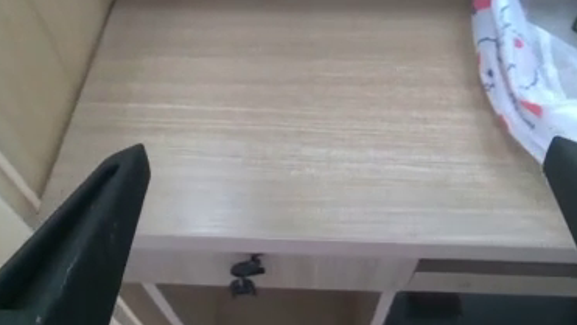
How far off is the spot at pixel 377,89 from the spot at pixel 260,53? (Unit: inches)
about 4.7 in
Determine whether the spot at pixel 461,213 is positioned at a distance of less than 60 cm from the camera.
yes
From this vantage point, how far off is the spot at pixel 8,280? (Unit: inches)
about 3.4 in
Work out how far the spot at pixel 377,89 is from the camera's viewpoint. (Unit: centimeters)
about 48.5 cm
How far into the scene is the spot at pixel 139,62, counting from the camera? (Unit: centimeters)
about 50.5 cm
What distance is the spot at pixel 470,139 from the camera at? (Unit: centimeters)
about 45.1 cm
